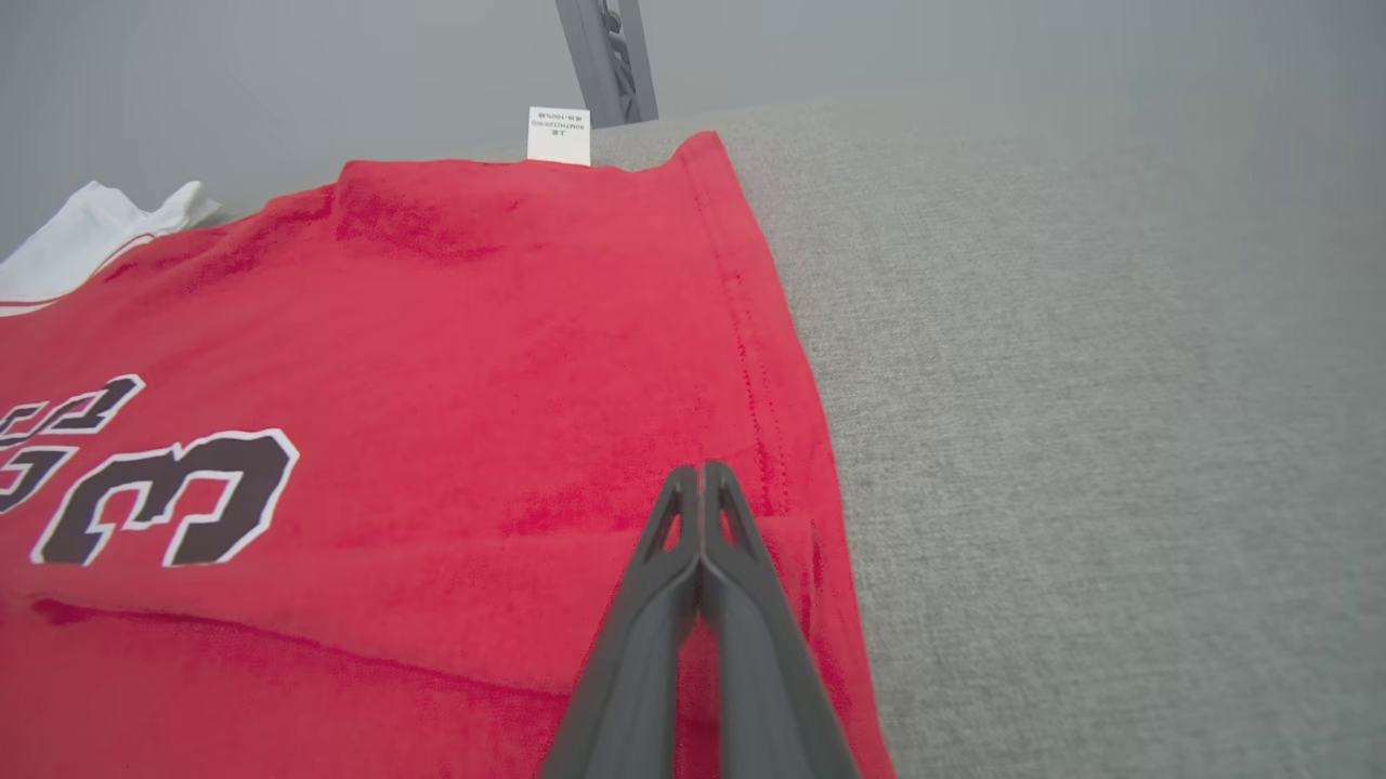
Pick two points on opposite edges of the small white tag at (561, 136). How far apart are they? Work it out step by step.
Physical span: about 2.4 cm
Opposite edges: (529, 135), (589, 138)
Span in the image = sqrt((589 - 529)^2 + (138 - 135)^2) = 60 px
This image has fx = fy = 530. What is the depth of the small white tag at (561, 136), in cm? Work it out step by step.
Depth = focal length * physical span / span in the image = 530 * 2.4 / 60 = 21.2 cm
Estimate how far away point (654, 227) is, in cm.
18.7
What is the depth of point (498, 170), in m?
0.202
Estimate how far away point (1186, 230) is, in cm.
16.6
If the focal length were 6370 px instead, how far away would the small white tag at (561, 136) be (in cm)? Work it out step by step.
Depth = focal length * physical span / span in the image = 6370 * 2.4 / 60 = 254.8 cm
